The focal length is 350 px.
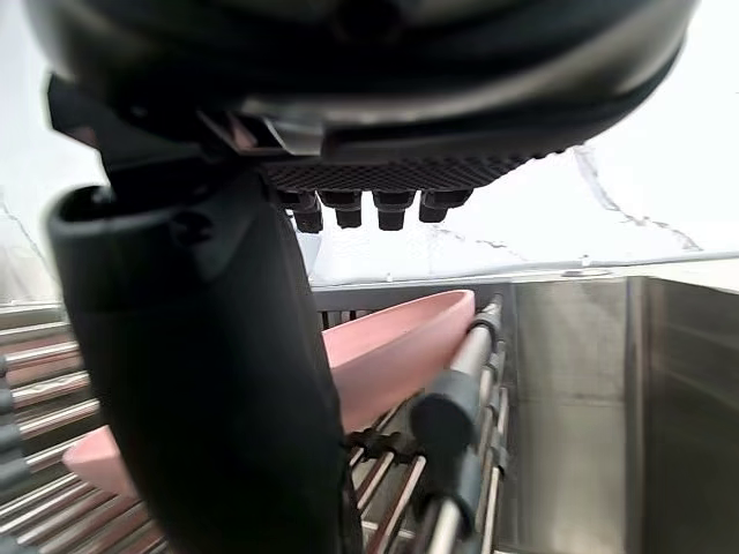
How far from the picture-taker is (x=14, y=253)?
0.79 m

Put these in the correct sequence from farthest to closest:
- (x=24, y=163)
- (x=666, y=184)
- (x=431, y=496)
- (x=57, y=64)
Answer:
(x=24, y=163)
(x=666, y=184)
(x=431, y=496)
(x=57, y=64)

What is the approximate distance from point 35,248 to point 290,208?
0.96m

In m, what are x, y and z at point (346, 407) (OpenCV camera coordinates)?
(-0.008, 0.033, 0.092)

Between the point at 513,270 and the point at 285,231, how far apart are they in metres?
0.36

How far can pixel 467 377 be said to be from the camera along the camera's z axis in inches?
3.01

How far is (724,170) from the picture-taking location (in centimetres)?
30.4

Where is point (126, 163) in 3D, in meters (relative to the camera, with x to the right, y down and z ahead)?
(-0.033, -0.016, 0.046)

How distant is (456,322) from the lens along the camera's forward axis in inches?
4.60

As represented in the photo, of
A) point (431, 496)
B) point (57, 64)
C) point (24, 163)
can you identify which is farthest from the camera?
point (24, 163)

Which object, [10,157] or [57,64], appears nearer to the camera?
[57,64]

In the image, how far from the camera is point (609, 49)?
0.04 meters

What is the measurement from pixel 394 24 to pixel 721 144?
1.363 ft

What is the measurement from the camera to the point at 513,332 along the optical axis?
0.22 meters

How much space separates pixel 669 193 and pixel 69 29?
1.382 feet

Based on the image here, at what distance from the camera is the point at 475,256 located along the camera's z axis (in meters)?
0.39

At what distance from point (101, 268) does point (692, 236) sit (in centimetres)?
42.5

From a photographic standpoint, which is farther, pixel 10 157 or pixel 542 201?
pixel 10 157

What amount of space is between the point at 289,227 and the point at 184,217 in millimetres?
18

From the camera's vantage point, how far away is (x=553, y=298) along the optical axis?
21.3 centimetres

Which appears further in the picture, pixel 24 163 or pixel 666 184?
pixel 24 163

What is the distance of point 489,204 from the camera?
38.4 cm

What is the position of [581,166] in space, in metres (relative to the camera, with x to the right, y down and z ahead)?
(0.206, -0.116, 0.348)
